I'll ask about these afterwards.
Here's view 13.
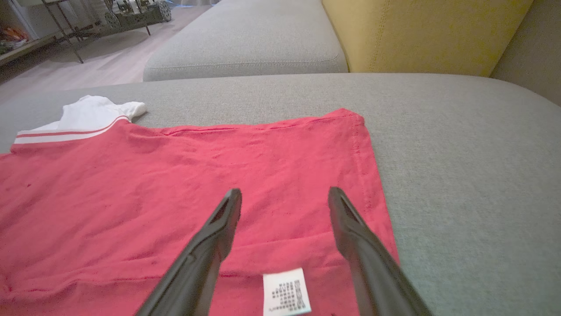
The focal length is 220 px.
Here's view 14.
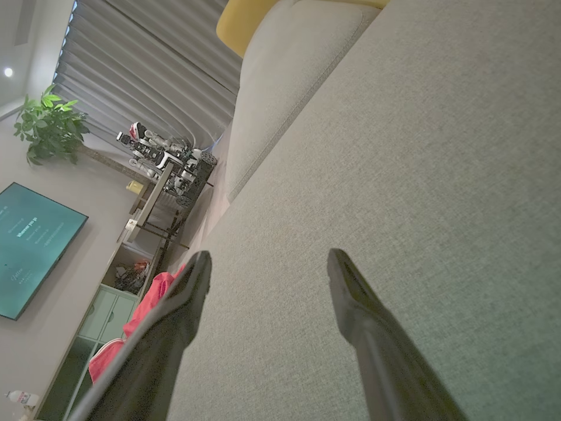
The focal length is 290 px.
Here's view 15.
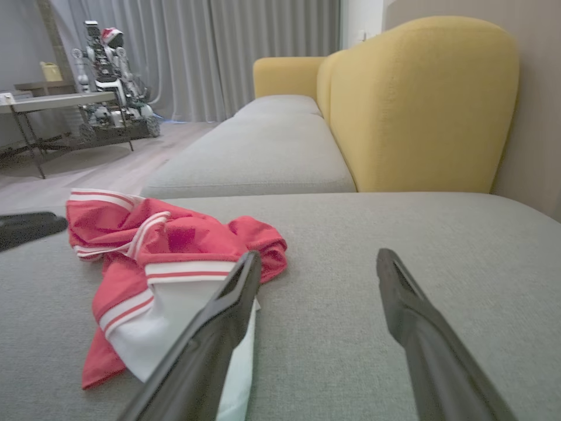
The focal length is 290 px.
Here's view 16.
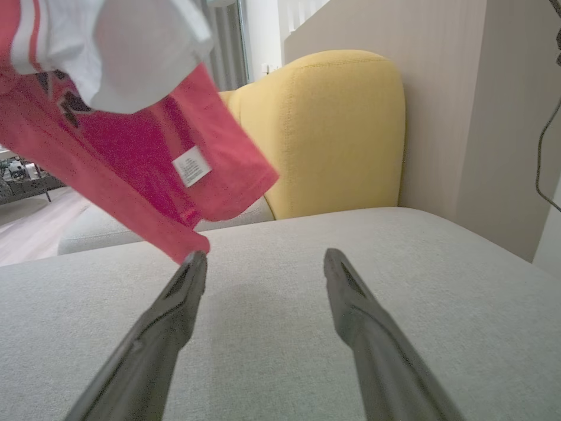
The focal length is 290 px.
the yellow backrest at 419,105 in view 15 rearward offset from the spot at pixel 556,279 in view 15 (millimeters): 266
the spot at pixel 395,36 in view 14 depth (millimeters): 293
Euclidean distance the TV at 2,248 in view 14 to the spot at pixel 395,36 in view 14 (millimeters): 2805
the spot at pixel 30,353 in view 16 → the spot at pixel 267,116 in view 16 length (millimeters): 620
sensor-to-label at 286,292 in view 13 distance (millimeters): 132
